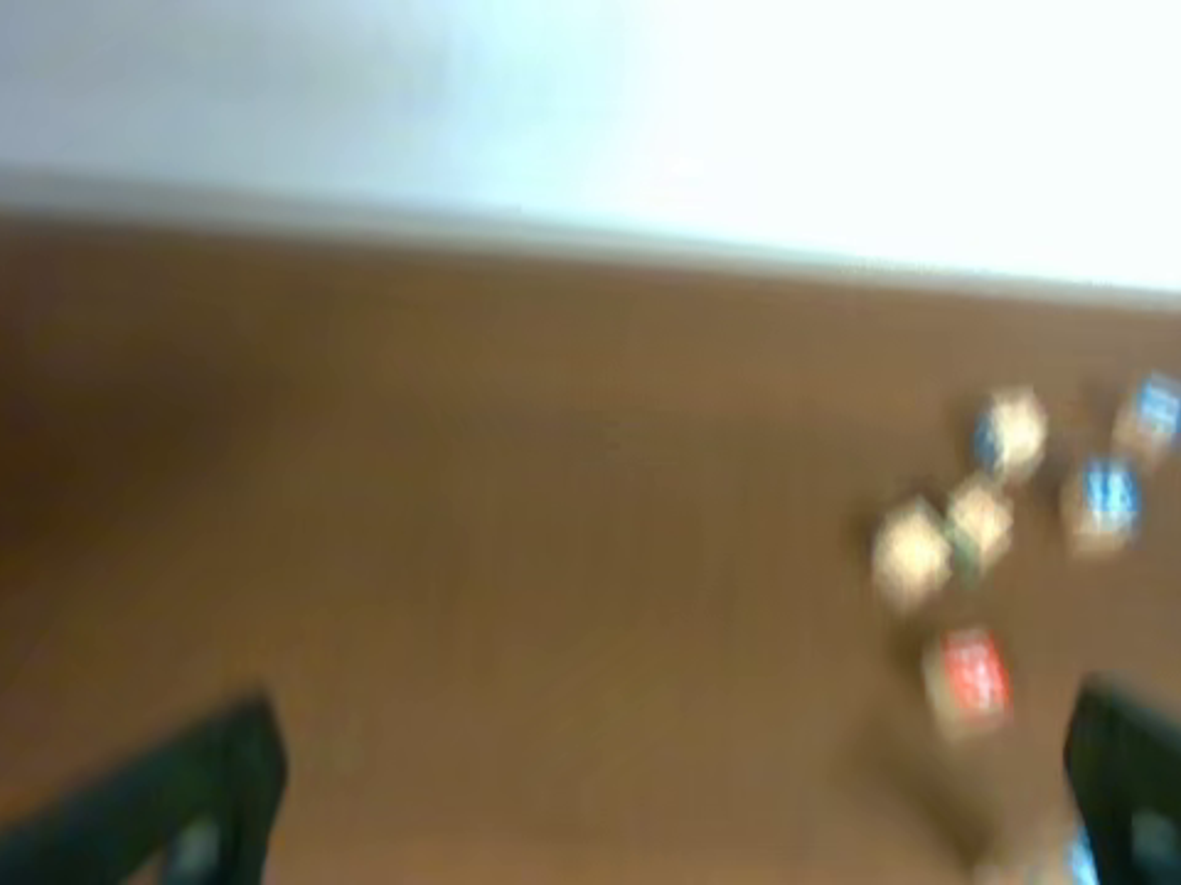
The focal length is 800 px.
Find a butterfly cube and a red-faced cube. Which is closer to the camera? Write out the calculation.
Butterfly cube: at (1010, 431), depth ≈ 50.4 cm
Red-faced cube: at (965, 674), depth ≈ 41.6 cm
Depths: 41.6 < 50.4
Closer: red-faced cube
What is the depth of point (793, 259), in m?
0.612
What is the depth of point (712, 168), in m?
0.564
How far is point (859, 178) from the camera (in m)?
0.564
